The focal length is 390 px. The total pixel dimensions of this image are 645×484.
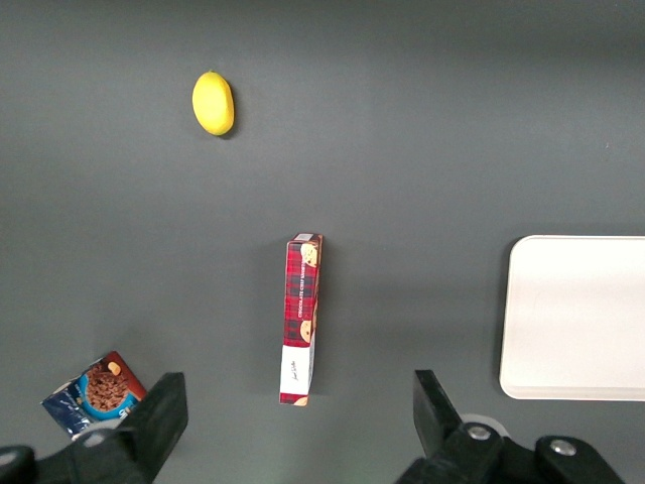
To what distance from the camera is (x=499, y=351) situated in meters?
0.62

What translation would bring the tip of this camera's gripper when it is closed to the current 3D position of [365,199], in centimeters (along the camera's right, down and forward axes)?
(7.1, -12.3, 41.0)

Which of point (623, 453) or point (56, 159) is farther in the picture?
point (623, 453)

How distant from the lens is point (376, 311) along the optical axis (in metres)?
0.61

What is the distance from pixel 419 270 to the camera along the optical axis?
0.59 m

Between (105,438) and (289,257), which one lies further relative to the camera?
(289,257)

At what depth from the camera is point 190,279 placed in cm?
60.1

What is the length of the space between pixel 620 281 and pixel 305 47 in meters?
0.58

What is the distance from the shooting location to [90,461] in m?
0.10

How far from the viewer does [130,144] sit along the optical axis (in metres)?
0.57

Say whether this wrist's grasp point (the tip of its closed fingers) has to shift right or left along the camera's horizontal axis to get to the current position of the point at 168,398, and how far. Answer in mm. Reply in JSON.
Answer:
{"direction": "left", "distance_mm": 42}

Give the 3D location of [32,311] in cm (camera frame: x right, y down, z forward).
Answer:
(-46.2, 10.1, 61.4)

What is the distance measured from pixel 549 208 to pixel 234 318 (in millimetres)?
505

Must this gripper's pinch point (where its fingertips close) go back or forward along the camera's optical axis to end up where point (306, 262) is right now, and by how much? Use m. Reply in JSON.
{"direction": "forward", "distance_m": 0.299}

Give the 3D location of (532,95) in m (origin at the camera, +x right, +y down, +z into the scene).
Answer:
(0.293, -0.215, 0.549)

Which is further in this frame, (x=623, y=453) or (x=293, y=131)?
(x=623, y=453)

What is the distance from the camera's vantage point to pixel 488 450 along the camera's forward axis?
95 millimetres

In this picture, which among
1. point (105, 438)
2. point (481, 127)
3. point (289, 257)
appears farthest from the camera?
point (481, 127)

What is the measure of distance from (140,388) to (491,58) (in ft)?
2.39

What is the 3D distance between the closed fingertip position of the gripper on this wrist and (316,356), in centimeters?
47.4

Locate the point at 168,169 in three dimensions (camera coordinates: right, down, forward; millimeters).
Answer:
(-230, -114, 572)

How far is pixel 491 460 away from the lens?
9.2 cm

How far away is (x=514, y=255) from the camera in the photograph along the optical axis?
23.13 inches

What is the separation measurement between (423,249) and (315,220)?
168 millimetres

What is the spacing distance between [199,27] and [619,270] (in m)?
0.71

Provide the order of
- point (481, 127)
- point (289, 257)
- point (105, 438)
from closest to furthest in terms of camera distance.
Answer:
point (105, 438) → point (289, 257) → point (481, 127)

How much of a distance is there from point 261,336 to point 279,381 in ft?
0.27
